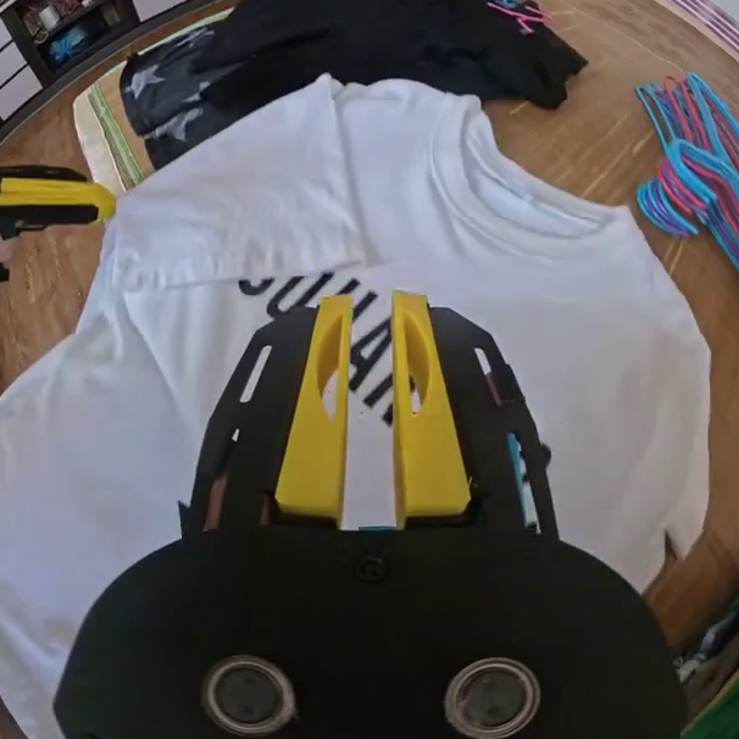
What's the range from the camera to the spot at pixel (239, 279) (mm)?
Roughly 230 millimeters.
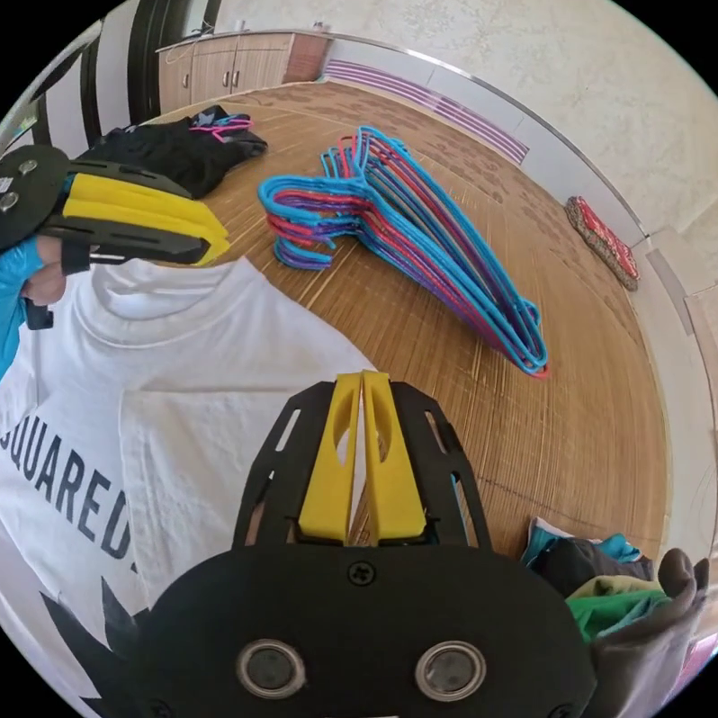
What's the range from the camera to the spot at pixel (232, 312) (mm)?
Roughly 203 millimeters.
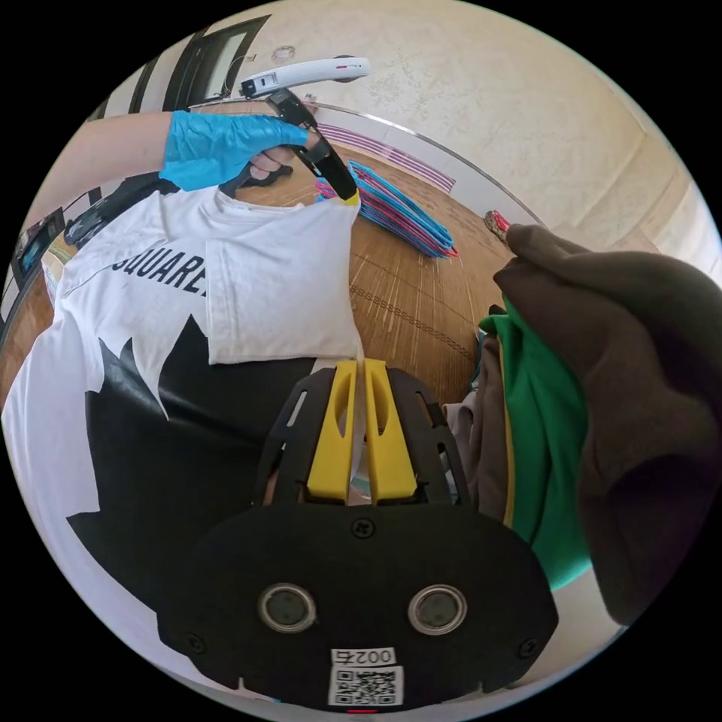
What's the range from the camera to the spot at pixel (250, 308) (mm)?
Roughly 189 millimeters.
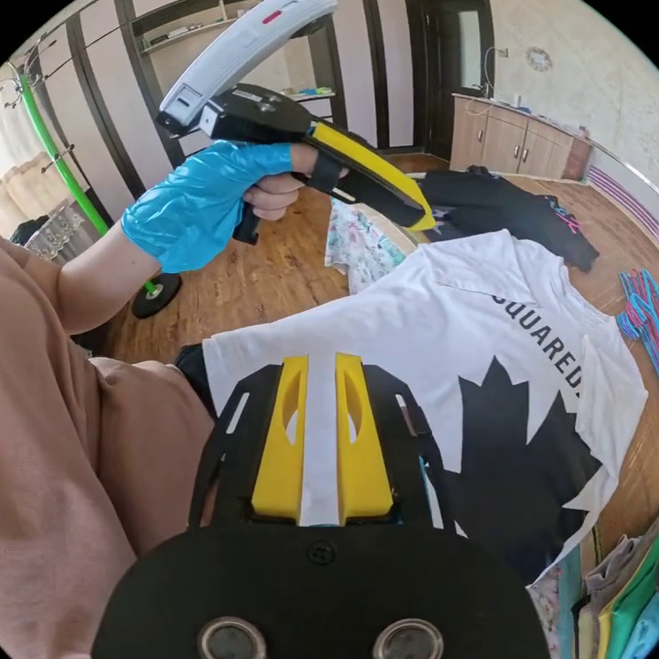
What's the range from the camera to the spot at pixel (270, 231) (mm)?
Roughly 1625 millimeters.
